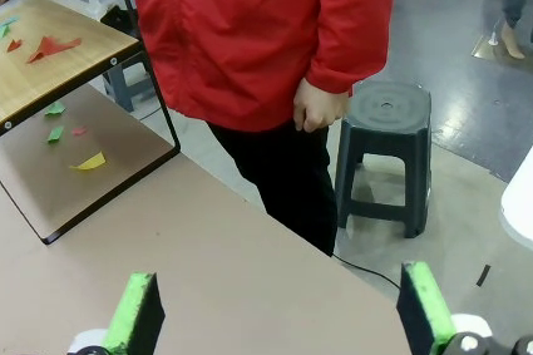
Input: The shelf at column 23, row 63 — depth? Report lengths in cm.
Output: 48.8
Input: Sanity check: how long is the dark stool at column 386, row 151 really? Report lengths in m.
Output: 0.437
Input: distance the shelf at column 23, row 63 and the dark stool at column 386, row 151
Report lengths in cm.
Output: 103.8
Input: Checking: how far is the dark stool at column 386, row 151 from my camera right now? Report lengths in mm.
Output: 1286
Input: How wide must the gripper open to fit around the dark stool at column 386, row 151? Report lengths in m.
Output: 0.282
